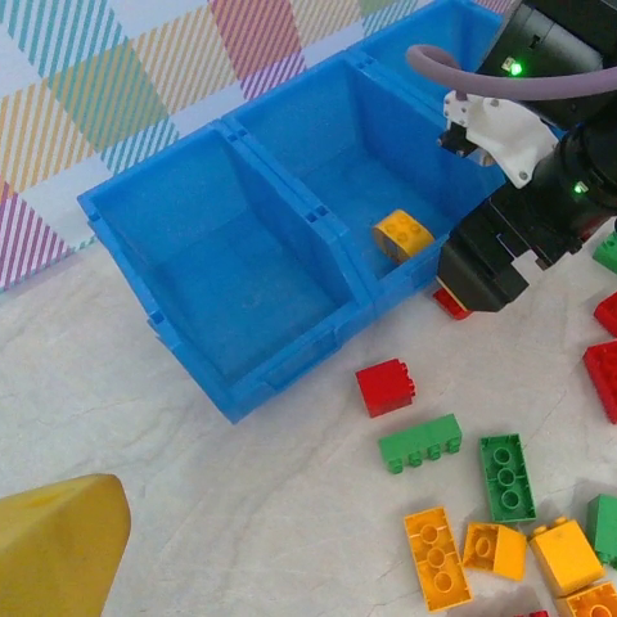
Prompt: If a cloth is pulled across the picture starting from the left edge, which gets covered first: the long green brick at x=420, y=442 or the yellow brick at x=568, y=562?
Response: the long green brick

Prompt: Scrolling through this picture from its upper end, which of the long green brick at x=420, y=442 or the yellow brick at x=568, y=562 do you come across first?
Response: the long green brick

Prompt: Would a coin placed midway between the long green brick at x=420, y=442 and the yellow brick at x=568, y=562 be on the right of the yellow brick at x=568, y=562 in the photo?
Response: no

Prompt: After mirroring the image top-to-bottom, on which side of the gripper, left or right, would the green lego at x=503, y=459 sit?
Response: right

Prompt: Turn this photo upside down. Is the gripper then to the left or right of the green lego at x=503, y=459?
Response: right

